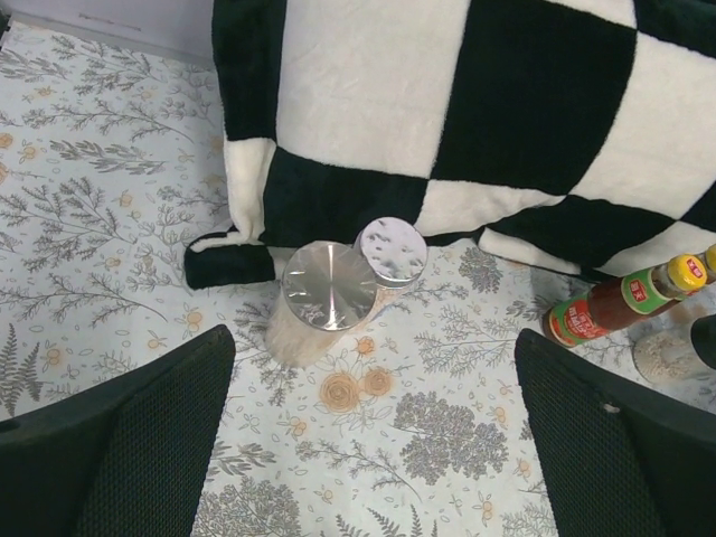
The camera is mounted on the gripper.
From the lens, point x=524, y=388 is about 13.8 centimetres away.
Checking point x=9, y=181 against point x=470, y=49, the one with less depth is point x=470, y=49.
Point x=9, y=181 lies at a distance from point x=704, y=442 of about 56.3 centimetres.
